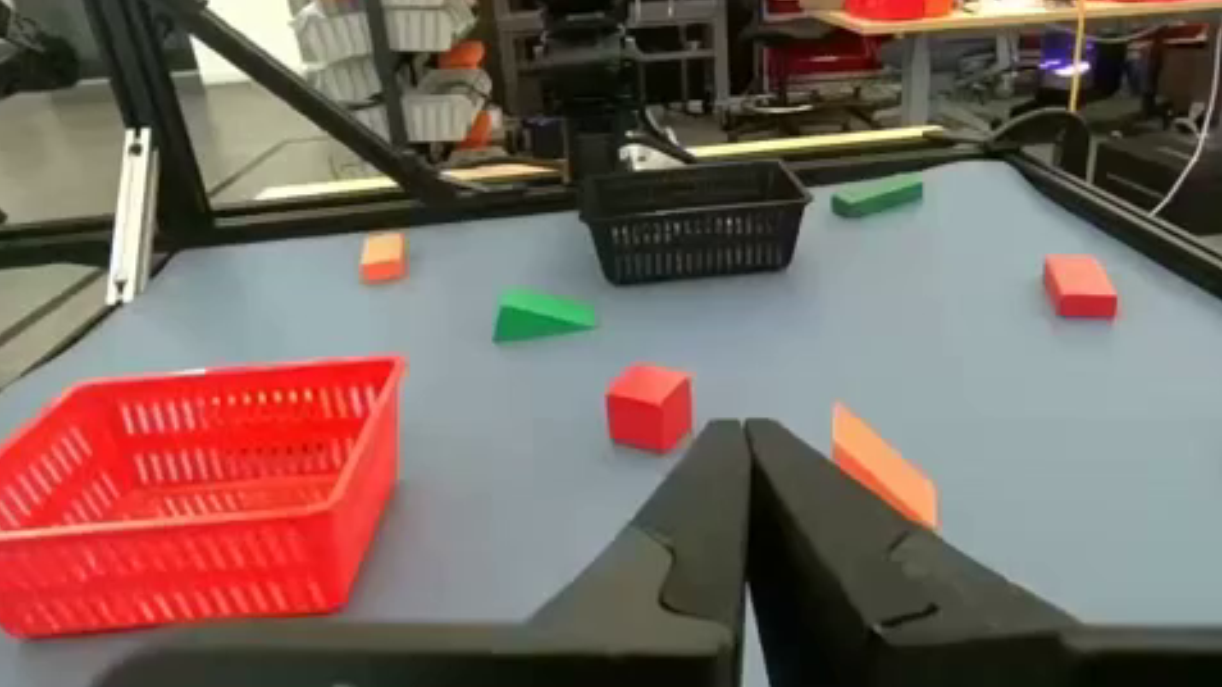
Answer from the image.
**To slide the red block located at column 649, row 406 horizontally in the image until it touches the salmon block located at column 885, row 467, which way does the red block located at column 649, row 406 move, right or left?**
Right

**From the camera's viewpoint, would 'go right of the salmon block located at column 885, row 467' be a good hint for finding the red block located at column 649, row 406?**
No

